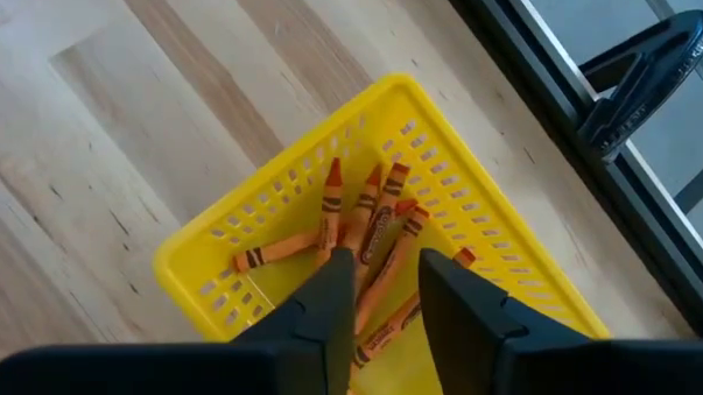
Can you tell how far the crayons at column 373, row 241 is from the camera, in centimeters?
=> around 17.5 cm
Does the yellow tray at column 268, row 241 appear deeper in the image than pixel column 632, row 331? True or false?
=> false
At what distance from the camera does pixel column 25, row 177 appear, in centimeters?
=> around 16.8 cm
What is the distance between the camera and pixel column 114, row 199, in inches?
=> around 6.8 in
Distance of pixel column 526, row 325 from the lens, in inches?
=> around 2.5 in
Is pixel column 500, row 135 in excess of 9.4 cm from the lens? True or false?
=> true
